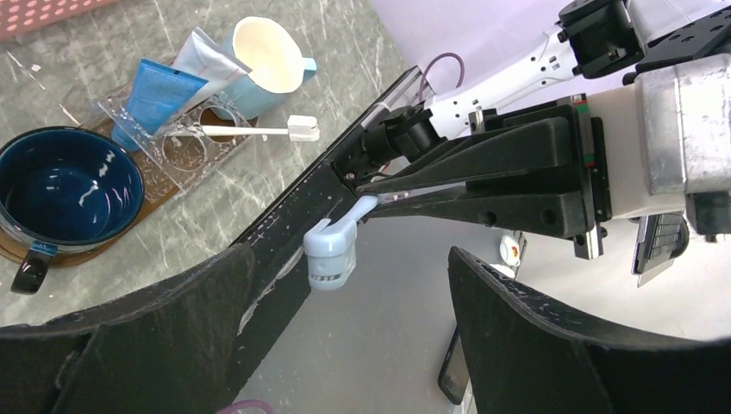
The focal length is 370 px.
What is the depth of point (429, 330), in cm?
68.1
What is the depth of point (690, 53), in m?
0.216
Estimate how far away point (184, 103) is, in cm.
30.4
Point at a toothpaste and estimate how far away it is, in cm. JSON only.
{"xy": [165, 86], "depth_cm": 27.8}
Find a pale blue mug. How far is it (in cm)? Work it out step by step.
Position in the image: (259, 43)
Endpoints: (226, 94), (290, 35)
Span in the image = √((290 − 226)² + (94 − 35)²) = 87 px
Physical span ≈ 9.5 cm
Distance = focal length × physical span / span in the image = 370 × 9.5 / 87 = 40.4 cm
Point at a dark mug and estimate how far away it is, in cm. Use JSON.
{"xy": [71, 191], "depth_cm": 32.6}
